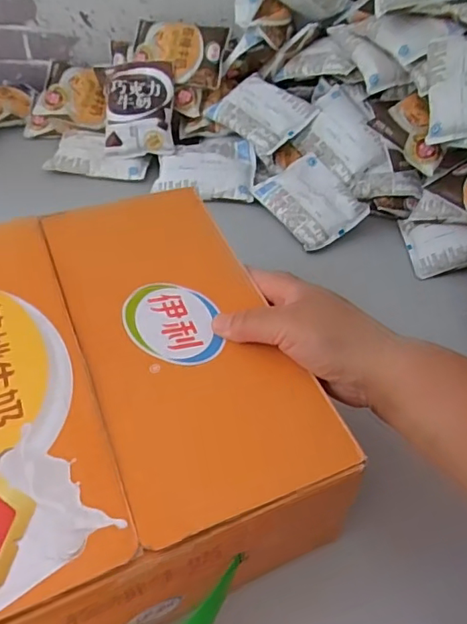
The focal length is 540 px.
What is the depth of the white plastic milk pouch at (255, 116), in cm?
69.5
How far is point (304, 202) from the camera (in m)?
0.634
